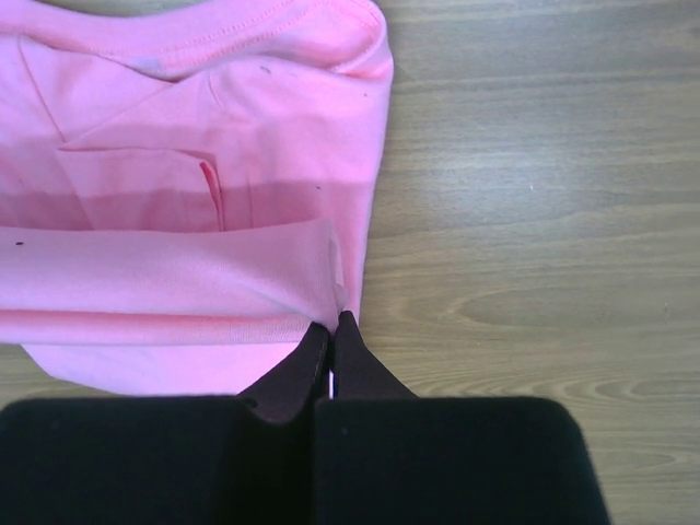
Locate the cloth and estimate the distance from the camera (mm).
165,284, 160 millimeters
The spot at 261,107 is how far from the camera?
194 millimeters
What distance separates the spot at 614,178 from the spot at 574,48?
67 millimeters
